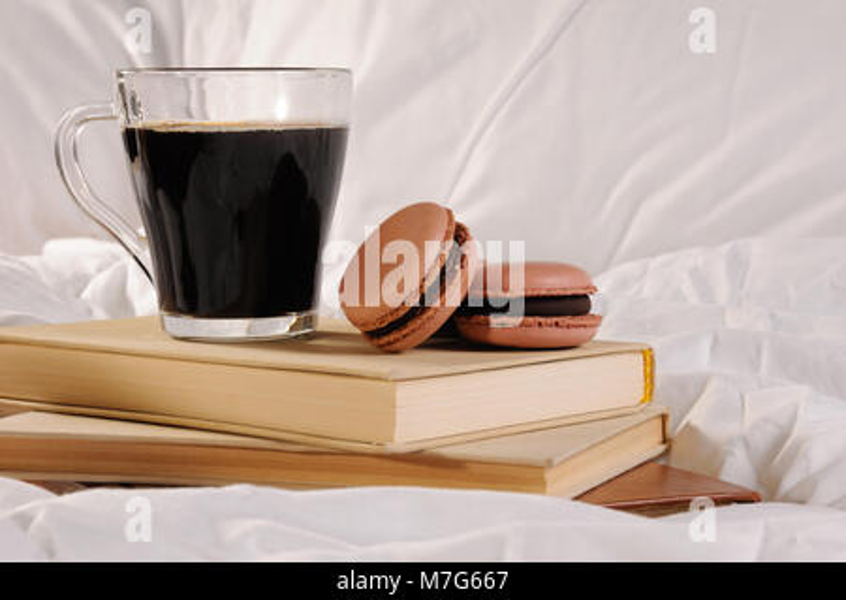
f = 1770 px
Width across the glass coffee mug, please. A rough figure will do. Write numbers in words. ninety-three millimetres
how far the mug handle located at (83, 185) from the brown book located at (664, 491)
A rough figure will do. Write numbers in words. two hundred sixty-three millimetres
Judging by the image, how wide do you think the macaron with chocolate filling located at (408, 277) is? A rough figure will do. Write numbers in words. fifty millimetres
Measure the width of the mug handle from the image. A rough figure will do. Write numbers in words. thirty-five millimetres
